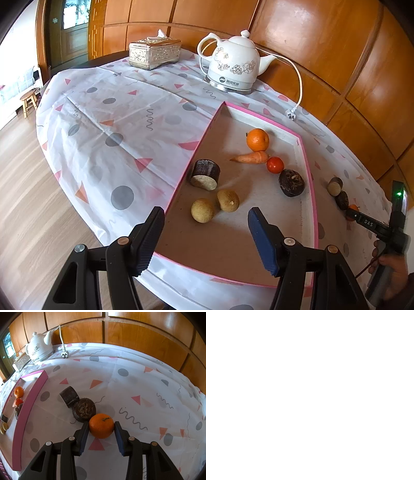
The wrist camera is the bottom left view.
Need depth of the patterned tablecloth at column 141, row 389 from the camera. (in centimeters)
17.7cm
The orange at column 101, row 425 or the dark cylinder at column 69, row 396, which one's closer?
the orange
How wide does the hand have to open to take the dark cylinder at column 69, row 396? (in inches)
1.1in
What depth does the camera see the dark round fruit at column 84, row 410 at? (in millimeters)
126mm
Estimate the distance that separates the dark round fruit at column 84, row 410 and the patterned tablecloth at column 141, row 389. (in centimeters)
14.5cm
